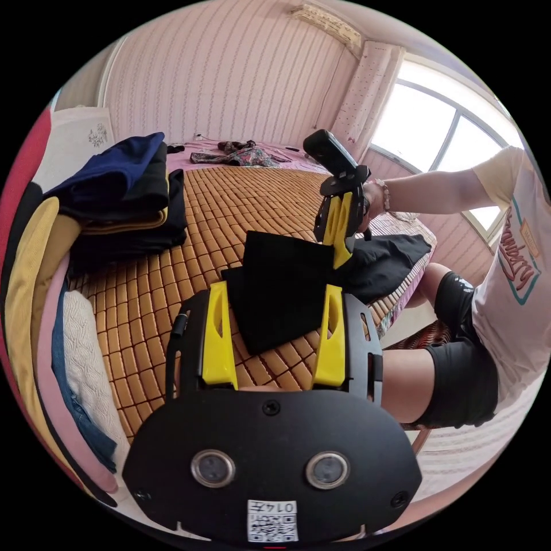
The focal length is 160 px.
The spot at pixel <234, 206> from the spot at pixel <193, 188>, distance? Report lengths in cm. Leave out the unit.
20.8
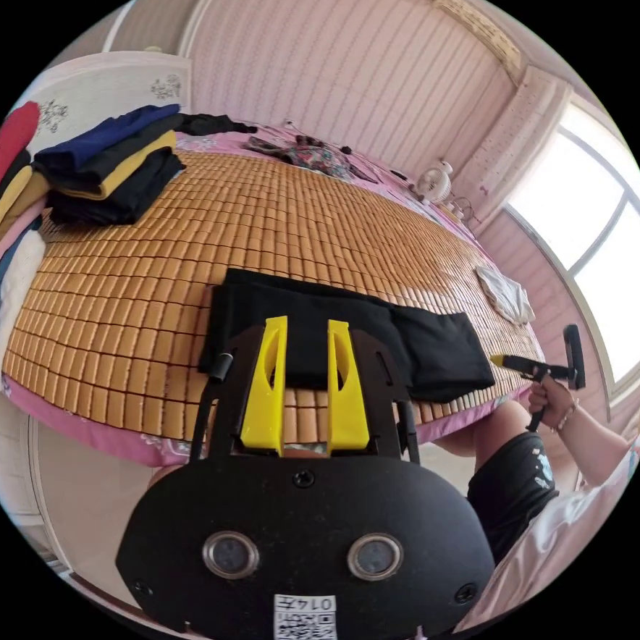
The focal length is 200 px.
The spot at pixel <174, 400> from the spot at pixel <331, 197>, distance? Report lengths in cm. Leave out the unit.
68.1
